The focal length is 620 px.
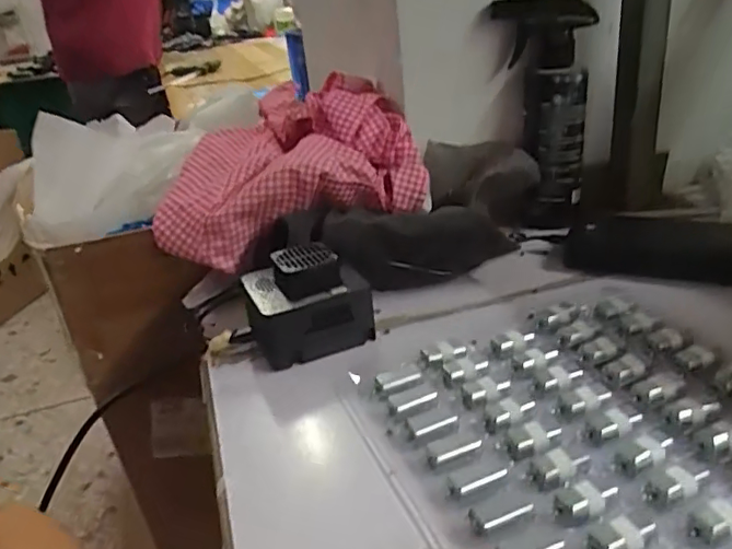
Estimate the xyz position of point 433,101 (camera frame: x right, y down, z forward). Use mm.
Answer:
(84, -215, 770)

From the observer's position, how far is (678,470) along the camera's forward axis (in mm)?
295

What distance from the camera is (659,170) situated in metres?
0.631

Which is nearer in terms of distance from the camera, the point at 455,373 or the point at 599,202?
the point at 455,373

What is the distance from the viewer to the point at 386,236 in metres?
0.475

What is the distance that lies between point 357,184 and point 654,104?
12.10 inches

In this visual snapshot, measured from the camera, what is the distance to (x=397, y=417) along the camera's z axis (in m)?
0.356

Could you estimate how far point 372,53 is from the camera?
81.7cm

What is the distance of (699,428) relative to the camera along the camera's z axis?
0.319 metres

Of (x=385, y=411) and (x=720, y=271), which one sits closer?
(x=385, y=411)

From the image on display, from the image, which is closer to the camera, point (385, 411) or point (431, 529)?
point (431, 529)

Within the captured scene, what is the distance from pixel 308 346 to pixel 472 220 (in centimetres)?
15.6

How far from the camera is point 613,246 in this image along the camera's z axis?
503 mm

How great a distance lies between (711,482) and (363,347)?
226mm

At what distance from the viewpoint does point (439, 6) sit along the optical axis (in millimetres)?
491

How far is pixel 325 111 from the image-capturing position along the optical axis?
1.904 feet

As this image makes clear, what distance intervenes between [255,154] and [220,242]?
0.118 metres

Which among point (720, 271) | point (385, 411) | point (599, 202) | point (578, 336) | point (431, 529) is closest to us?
point (431, 529)

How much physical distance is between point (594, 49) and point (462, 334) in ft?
1.002

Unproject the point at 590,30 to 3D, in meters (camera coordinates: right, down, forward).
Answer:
(0.194, -0.211, 0.532)

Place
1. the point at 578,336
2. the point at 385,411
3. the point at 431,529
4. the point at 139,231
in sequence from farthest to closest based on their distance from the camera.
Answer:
the point at 139,231
the point at 578,336
the point at 385,411
the point at 431,529

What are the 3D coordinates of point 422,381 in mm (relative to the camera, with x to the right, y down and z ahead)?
(35, 66, 381)

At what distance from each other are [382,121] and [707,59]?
0.385 meters
